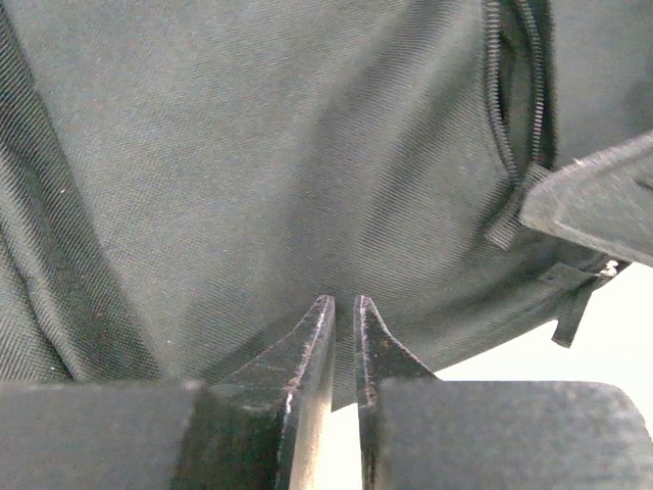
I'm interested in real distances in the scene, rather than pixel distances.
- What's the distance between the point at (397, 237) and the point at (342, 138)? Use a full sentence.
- The vector from the point at (397, 237) to the point at (342, 138) has a length of 1.6 inches.
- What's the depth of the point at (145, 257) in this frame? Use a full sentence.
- The z-distance from the camera to the point at (145, 257) is 5.8 inches.
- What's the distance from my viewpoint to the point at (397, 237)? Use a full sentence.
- The camera's distance to the point at (397, 237) comes out to 6.5 inches.
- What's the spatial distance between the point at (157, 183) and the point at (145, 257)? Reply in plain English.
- Straight-line distance, the point at (157, 183) to the point at (145, 257): 1.0 inches.
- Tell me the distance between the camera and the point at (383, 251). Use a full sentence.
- The distance between the lens and the point at (383, 251) is 6.4 inches.
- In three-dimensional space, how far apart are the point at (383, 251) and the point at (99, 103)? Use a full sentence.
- From the point at (383, 251) to the point at (99, 103) it is 4.2 inches.
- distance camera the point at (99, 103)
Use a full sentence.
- Relative to the camera, the point at (99, 103) sits at a depth of 5.8 inches.
